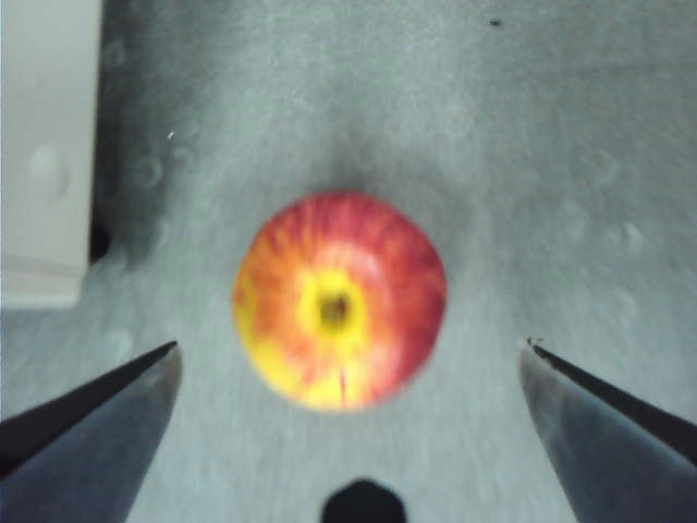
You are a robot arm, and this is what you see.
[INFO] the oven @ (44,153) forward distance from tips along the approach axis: 6 cm
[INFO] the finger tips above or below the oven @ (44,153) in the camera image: below
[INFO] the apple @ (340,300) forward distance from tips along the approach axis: 3 cm
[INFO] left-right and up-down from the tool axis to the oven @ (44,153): left: 11 cm, up: 4 cm
